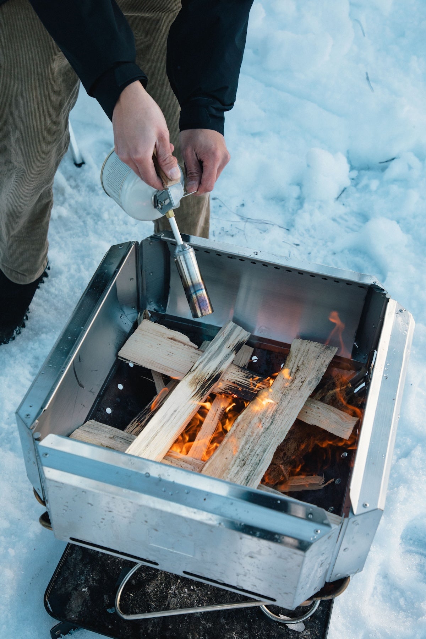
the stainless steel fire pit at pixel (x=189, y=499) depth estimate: 743mm
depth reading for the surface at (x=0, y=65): 971mm
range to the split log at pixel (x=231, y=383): 973mm
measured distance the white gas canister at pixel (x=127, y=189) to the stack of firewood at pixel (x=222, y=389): 300mm
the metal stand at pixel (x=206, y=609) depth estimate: 902mm
